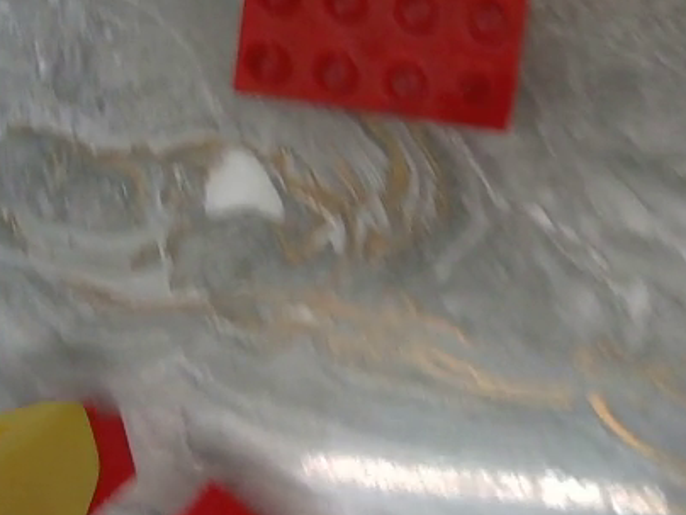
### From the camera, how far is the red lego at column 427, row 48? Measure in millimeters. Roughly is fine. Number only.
145

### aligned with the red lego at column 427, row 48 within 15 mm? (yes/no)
No.

